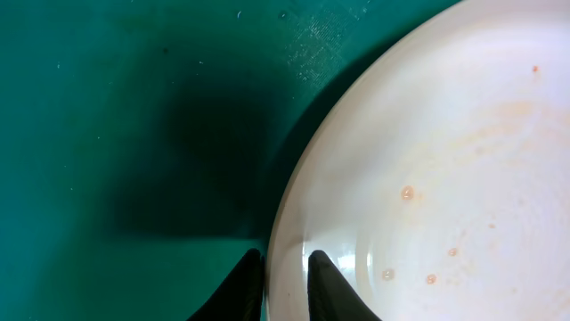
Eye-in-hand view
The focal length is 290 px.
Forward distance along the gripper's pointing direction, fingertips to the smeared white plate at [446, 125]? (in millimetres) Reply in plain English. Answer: The fingertips would draw level with the smeared white plate at [446, 125] after a forward move of 30 millimetres.
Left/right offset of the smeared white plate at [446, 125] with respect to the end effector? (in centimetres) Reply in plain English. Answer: The side offset from the fingertips to the smeared white plate at [446, 125] works out to 6.0 centimetres right.
